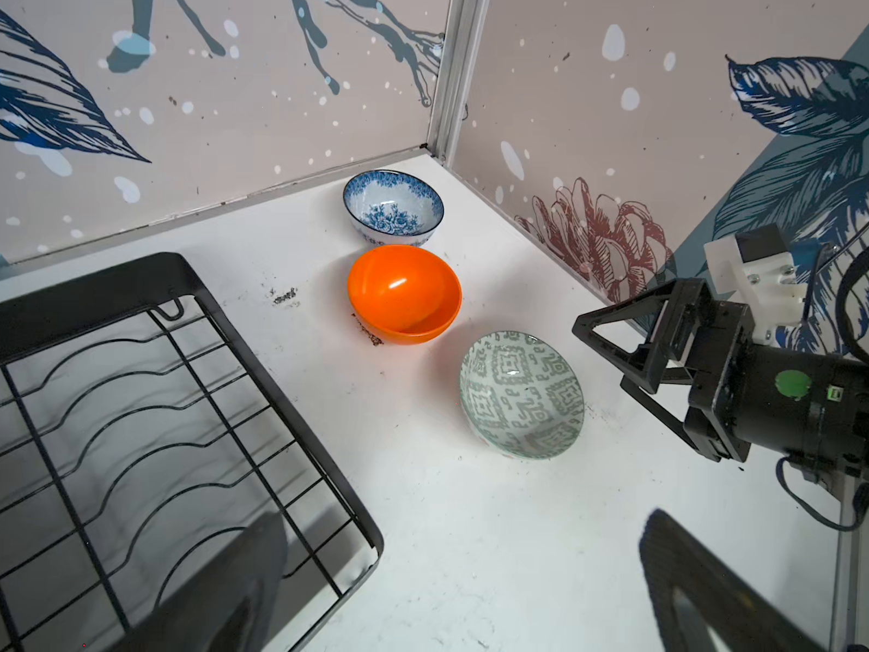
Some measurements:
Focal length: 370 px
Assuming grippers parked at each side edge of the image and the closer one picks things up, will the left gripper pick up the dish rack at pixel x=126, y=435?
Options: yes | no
yes
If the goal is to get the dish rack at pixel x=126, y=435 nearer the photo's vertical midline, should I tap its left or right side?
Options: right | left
left
